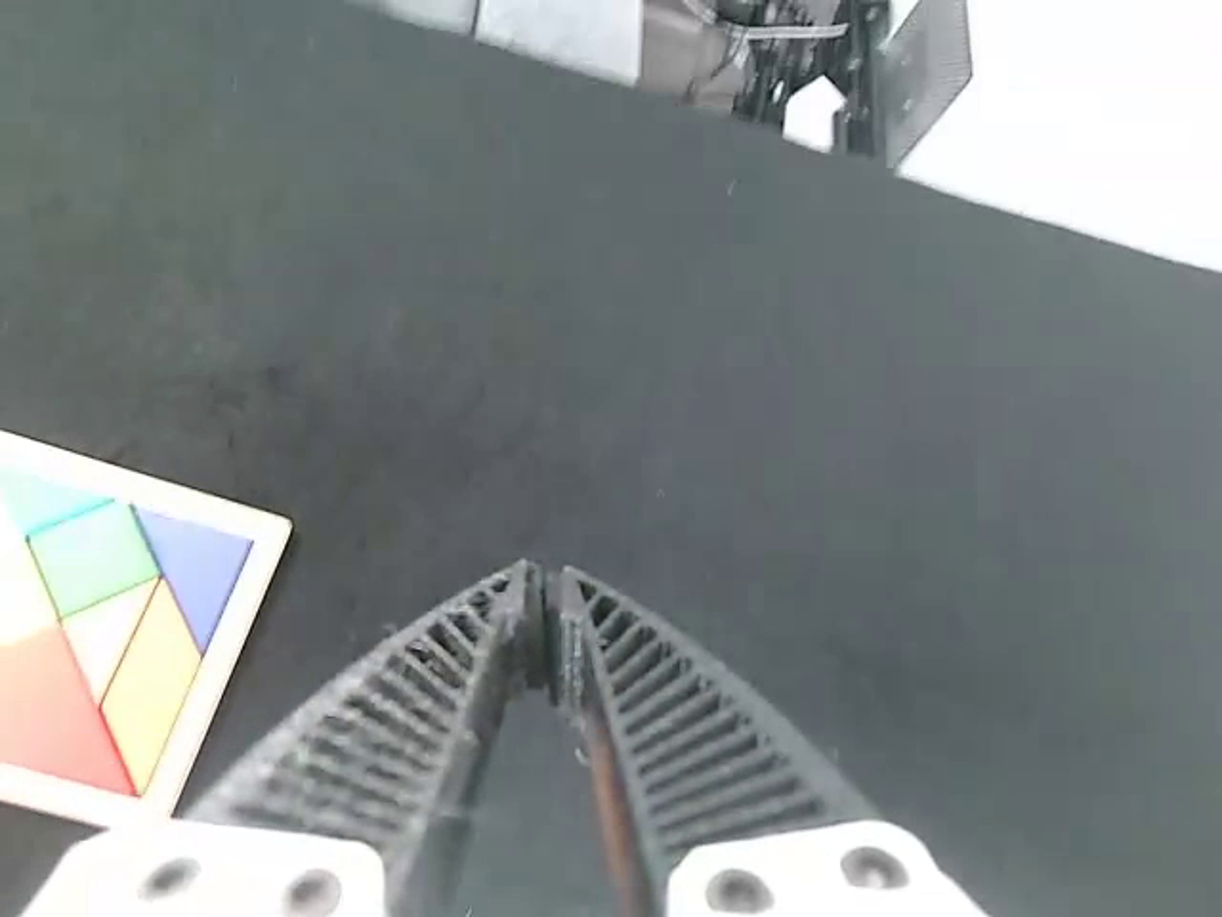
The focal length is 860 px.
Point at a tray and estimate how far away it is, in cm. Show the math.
Pixel: (231, 640)
Edges: (44, 810), (147, 476)
Size in the image = sqrt((147 - 44)^2 + (810 - 476)^2) = 350 px
True size: about 12.3 cm
Depth = focal length * true size / size in the image = 860 * 12.3 / 350 = 30.2 cm
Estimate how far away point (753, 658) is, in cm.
37.6
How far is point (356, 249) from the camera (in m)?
0.418
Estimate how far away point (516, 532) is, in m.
0.373
